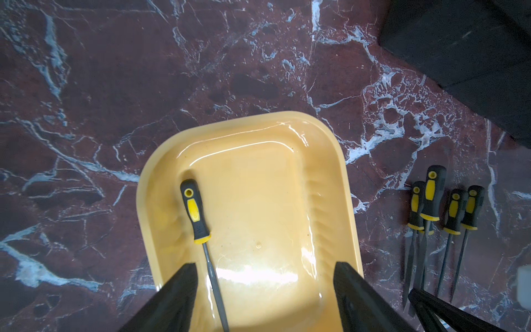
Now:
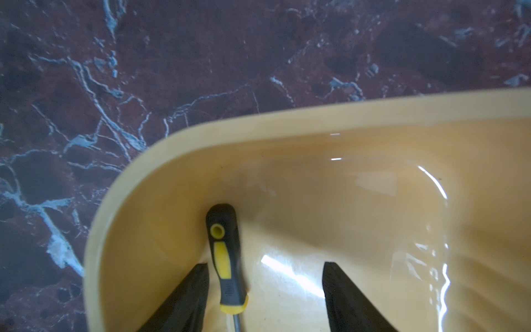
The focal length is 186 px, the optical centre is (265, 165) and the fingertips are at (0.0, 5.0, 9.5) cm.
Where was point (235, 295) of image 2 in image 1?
[203, 231]
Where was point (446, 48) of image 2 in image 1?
[261, 84]
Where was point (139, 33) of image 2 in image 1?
[81, 94]
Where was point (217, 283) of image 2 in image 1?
[191, 229]
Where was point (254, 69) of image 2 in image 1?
[169, 106]
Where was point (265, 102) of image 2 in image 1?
[181, 123]
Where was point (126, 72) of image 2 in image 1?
[75, 121]
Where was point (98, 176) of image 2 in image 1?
[62, 200]
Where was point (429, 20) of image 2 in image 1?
[251, 73]
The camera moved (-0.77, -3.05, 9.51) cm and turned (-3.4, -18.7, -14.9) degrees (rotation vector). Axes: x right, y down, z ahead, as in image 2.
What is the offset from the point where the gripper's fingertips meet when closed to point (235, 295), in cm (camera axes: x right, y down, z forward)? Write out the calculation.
Match in image 1: (203, 231)
Lens distortion: small
Without the rotation = (203, 231) rotated by (3.4, 18.7, 14.9) degrees = (254, 206)
Shift in y = 206 - 295 = -89 px
Pixels from centre = 206 - 165 = 41 px
Depth = (focal length · move down - pixels from centre · move ahead) / shift = (186 · (-3.05) - 41 · 9.51) / (-89) = (-567.3 - 389.91) / (-89) = -957.21 / (-89) = 10.8 cm
Right of the camera ≈ -1.7 cm
Down from the camera ≈ 7.1 cm
Offset = (right, down, depth) - fingertips = (-1.7, 7.1, 10.8) - (0.0, 5.0, 9.5) = (-1.7, 2.1, 1.3) cm
Between the fingers? no
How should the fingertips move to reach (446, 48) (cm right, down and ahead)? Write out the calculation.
Match in image 1: (261, 84)
Lens distortion: small
Without the rotation = (261, 84) rotated by (3.4, 18.7, 14.9) degrees = (349, 75)
Shift in x = 349 - 446 = -97 px
Pixels from centre = 349 - 265 = 84 px
Depth = (focal length · move right - pixels from centre · move ahead) / shift = (186 · (-0.77) - 84 · 9.51) / (-97) = (-143.22 - 798.84) / (-97) = -942.06 / (-97) = 9.7 cm
Right of the camera ≈ 9.5 cm
Down from the camera ≈ -5.7 cm
Offset = (right, down, depth) - fingertips = (9.5, -5.7, 9.7) - (0.0, 5.0, 9.5) = (9.5, -10.7, 0.2) cm
Between the fingers? no
